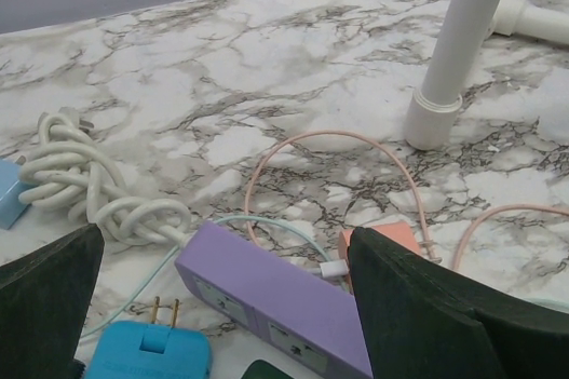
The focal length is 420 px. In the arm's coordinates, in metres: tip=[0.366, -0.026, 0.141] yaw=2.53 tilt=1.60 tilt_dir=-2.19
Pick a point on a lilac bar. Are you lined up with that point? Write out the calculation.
Lilac bar: pixel (290, 308)
Going straight down, the gripper lands at: (250, 362)
Offset right in the picture ≈ 0.024 m
Offset up in the picture ≈ 0.008 m
Picture right, in the arm's axes = (cos(yaw), sin(yaw)) = (cos(2.53), sin(2.53)) = (-0.819, 0.574)
Picture up, in the arm's axes = (-sin(yaw), cos(yaw)) = (-0.574, -0.819)
Move = offset right · picture right + offset up · picture up = 0.024 · (-0.819, 0.574) + 0.008 · (-0.574, -0.819) = (-0.024, 0.007) m
Target = tip + move = (0.366, -0.026) + (-0.024, 0.007) = (0.342, -0.019) m
Length of the move = √((-0.024)² + 0.007²) = 0.025 m
Lined up (within 0.02 m)? 0.025 ≥ 0.02, so no
